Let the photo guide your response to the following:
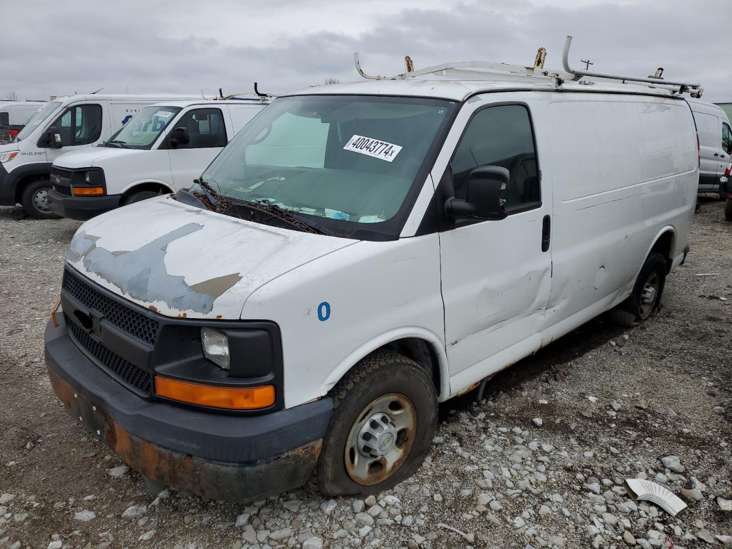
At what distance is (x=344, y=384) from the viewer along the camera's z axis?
2.65 metres

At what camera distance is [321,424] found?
2492 millimetres

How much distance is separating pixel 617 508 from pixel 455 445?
926mm

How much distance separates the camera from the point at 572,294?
402 cm

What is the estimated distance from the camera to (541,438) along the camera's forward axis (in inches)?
142

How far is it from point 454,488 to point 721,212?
11670mm

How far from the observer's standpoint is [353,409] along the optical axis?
2650mm

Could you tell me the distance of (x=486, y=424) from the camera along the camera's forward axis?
3.74 meters

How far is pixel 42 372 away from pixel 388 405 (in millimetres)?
3007

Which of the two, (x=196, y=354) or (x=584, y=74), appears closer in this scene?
(x=196, y=354)

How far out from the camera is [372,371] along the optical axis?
272 centimetres

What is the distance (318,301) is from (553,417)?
222 centimetres

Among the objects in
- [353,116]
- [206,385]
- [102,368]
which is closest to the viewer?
[206,385]

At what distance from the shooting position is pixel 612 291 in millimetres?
4652

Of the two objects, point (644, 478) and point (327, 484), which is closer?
point (327, 484)

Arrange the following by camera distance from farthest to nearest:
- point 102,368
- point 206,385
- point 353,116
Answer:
point 353,116, point 102,368, point 206,385

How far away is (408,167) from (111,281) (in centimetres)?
152

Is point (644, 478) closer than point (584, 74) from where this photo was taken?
Yes

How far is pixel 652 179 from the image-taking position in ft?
15.4

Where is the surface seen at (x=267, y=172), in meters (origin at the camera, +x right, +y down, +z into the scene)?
(-0.57, -0.59, 3.39)

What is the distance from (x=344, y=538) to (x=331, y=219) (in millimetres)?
1525

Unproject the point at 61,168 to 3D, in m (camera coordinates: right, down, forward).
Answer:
(-4.41, -1.54, 8.41)

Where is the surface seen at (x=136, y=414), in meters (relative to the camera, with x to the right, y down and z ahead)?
(-0.97, 0.59, 2.45)
